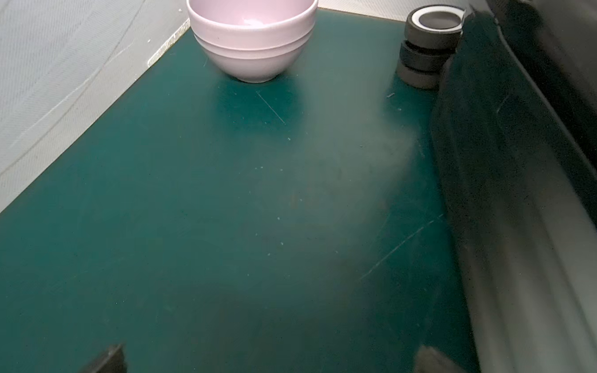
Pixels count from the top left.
Seen from the camera, pixel x=63, y=176 lies further off than pixel x=467, y=272 by about 4 cm.
The difference in camera distance, pixel x=141, y=21 minus pixel x=365, y=93, is 5 cm.
Between pixel x=439, y=319 and pixel x=365, y=93, the distance is 20 cm.
Judging by eye, pixel x=439, y=319 is 17 cm from the camera.
A straight line from pixel x=467, y=272 to pixel x=27, y=367 would be 24 cm long.
